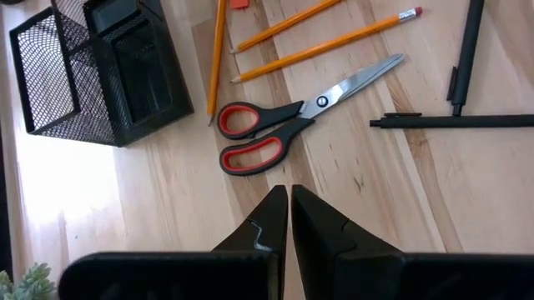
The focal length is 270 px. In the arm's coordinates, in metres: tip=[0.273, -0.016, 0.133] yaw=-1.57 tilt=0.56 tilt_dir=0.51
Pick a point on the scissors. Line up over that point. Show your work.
Scissors: pixel (301, 111)
Where the gripper would land: (327, 194)
Gap right in the picture ≈ -0.021 m
Gap up in the picture ≈ 0.077 m
Picture right, in the arm's axes = (cos(yaw), sin(yaw)) = (cos(-1.57), sin(-1.57)) = (0.001, -1.000)
Picture up, in the arm's axes = (-sin(yaw), cos(yaw)) = (1.000, 0.001)
Move = gap right × picture right + gap up × picture up = -0.021 × (0.001, -1.000) + 0.077 × (1.000, 0.001) = (0.077, 0.021) m
Target = tip + move = (0.273, -0.016) + (0.077, 0.021) = (0.350, 0.005) m
Length of the move = √(0.077² + 0.021²) = 0.080 m
Lined up before moving (within 0.02 m)? 0.080 ≥ 0.02, so no
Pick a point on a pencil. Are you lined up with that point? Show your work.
Pencil: pixel (410, 13)
Where the gripper would land: (327, 194)
Gap right in the picture ≈ 0.079 m
Gap up in the picture ≈ 0.158 m
Picture right, in the arm's axes = (cos(yaw), sin(yaw)) = (cos(-1.57), sin(-1.57)) = (0.001, -1.000)
Picture up, in the arm's axes = (-sin(yaw), cos(yaw)) = (1.000, 0.001)
Move = gap right × picture right + gap up × picture up = 0.079 × (0.001, -1.000) + 0.158 × (1.000, 0.001) = (0.158, -0.079) m
Target = tip + move = (0.273, -0.016) + (0.158, -0.079) = (0.431, -0.095) m
Length of the move = √(0.158² + (-0.079)²) = 0.177 m
Lined up (within 0.02 m)? 0.177 ≥ 0.02, so no
